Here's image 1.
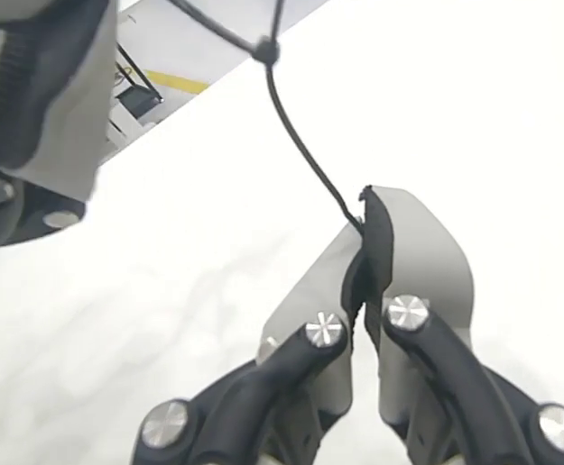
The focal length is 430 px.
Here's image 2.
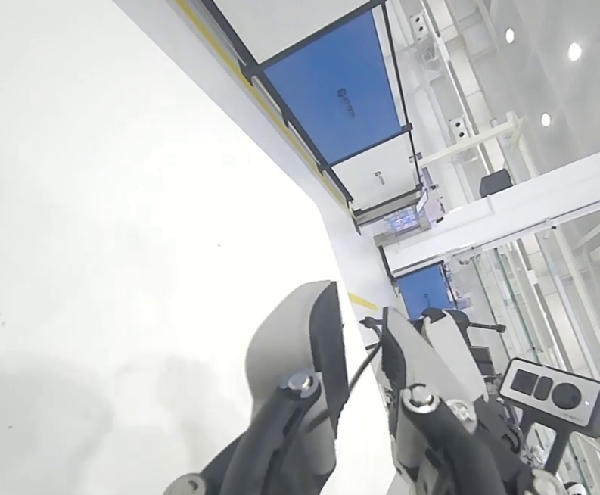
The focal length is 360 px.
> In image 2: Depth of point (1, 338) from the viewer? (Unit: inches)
6.7
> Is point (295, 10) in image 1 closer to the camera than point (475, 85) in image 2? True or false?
True.
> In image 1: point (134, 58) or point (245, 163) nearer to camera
point (245, 163)
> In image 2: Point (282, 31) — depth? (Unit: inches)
70.2
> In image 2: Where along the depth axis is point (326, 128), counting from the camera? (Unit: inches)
93.0
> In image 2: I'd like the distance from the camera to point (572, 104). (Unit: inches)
121.2
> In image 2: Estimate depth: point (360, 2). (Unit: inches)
66.2
